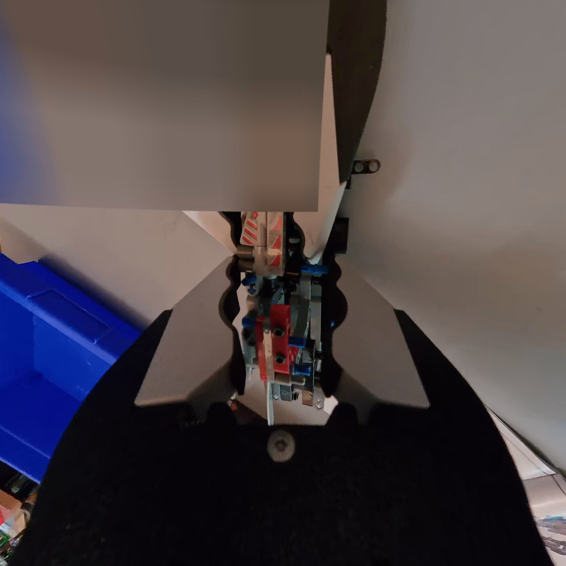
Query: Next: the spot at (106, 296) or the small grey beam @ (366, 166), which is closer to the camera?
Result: the small grey beam @ (366, 166)
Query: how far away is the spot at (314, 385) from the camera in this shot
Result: 0.159 m
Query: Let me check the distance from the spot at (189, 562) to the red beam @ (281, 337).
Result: 0.079 m
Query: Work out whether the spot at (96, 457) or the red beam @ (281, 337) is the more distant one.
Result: the red beam @ (281, 337)
